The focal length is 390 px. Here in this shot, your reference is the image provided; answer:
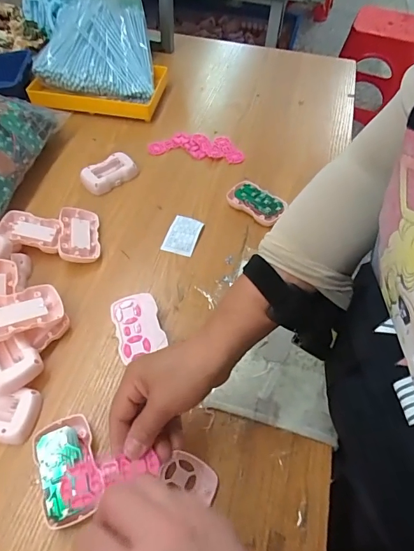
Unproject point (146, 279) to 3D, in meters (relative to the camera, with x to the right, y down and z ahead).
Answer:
(-0.086, 0.004, 0.549)

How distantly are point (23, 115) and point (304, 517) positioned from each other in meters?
0.68

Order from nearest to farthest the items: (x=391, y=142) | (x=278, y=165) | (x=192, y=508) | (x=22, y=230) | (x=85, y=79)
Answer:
(x=192, y=508)
(x=391, y=142)
(x=22, y=230)
(x=278, y=165)
(x=85, y=79)

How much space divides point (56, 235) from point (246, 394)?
345mm

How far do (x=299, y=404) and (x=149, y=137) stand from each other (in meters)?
0.55

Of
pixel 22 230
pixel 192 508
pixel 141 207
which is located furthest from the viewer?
pixel 141 207

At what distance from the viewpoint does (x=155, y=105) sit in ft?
2.50

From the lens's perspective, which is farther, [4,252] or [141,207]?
[141,207]

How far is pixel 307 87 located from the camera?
865 millimetres

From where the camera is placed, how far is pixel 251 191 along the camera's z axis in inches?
24.77

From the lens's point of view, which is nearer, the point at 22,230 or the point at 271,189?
the point at 22,230

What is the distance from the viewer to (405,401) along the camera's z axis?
251 millimetres

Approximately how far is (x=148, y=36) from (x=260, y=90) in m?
0.36

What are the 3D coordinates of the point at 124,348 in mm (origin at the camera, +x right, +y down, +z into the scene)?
(-97, 84, 463)

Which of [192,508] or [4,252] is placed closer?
[192,508]

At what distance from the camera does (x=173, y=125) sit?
763 mm

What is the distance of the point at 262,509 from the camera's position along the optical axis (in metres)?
0.40

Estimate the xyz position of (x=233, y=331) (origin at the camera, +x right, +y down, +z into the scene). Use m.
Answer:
(0.022, 0.046, 0.330)

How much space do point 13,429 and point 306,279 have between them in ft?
1.10

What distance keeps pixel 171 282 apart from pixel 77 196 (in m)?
0.23

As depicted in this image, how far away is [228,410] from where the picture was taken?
0.44 metres

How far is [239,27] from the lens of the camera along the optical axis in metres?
2.22

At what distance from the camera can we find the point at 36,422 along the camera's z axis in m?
0.43
